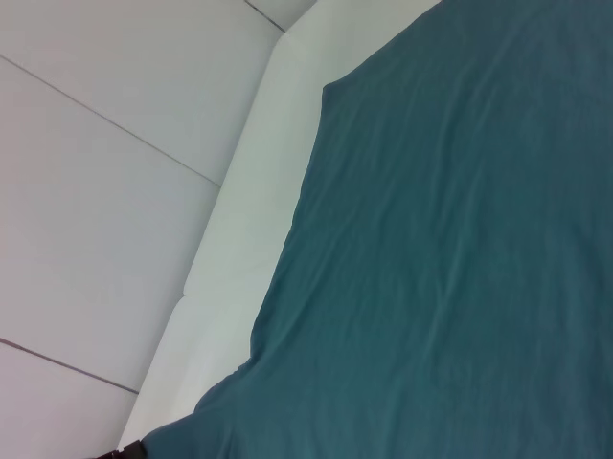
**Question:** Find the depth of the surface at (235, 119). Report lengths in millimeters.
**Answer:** approximately 1099 millimeters

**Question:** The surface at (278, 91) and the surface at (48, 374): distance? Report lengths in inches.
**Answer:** approximately 23.0 inches

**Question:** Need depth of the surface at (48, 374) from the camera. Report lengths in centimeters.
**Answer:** approximately 82.7 centimeters

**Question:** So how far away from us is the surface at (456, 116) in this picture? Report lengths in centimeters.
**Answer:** approximately 53.6 centimeters

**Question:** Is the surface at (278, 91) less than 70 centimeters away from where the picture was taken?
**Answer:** no

